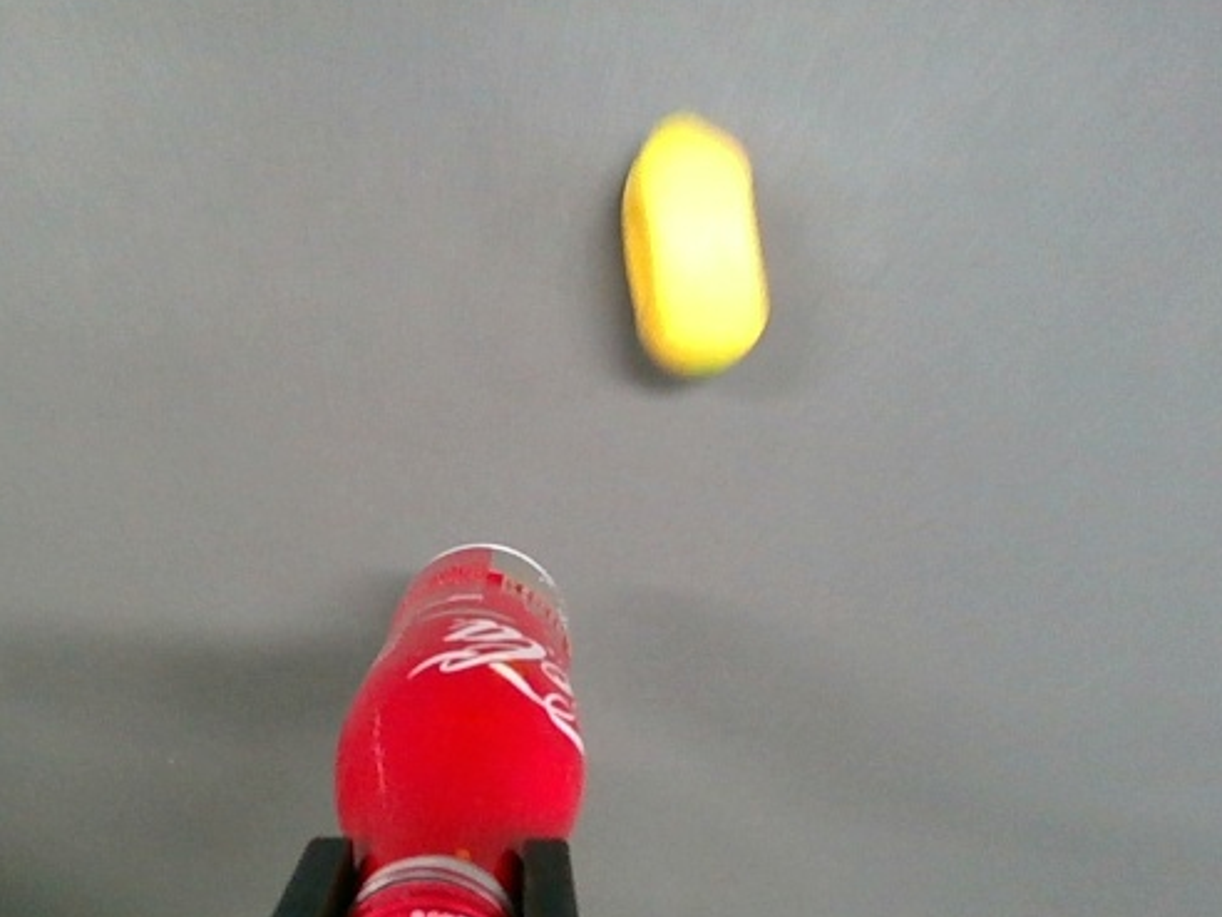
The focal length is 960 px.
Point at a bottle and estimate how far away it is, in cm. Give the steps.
Pixel: (458, 761)
Endpoints: (341, 825), (567, 834)
Apparent span = sqrt((567 - 341)^2 + (834 - 825)^2) = 226 px
True span ≈ 3.7 cm
Depth = focal length * true span / apparent span = 960 * 3.7 / 226 = 15.7 cm
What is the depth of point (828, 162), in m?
0.361
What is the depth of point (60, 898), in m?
0.432
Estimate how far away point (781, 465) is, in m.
0.386
